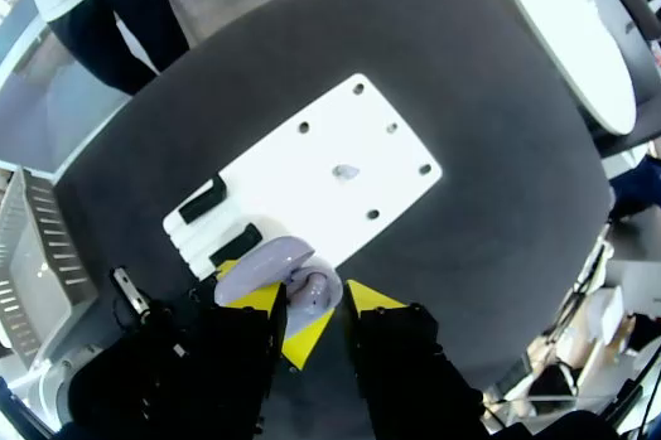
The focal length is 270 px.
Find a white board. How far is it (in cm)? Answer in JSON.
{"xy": [343, 168], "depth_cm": 28.3}
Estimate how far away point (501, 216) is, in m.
0.292
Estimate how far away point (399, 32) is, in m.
0.319
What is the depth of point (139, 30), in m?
0.521
